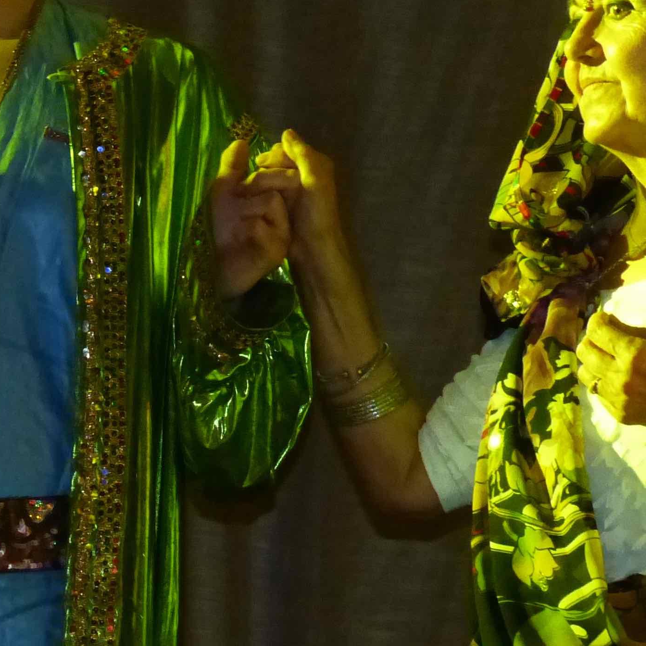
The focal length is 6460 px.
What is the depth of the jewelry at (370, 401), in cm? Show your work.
Endpoints: (332, 426), (403, 379)
Real size ≈ 7.4 cm
Size in pixels = √((403 - 332)² + (426 - 379)²) = 85 px
Distance = focal length × real size / size in pixels = 6460 × 7.4 / 85 = 562.4 cm
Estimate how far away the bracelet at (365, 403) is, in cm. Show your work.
Endpoints: (332, 425), (403, 380)
Real size ≈ 7.4 cm
Size in pixels = √((403 - 332)² + (425 - 380)²) = 84 px
Distance = focal length × real size / size in pixels = 6460 × 7.4 / 84 = 569.1 cm
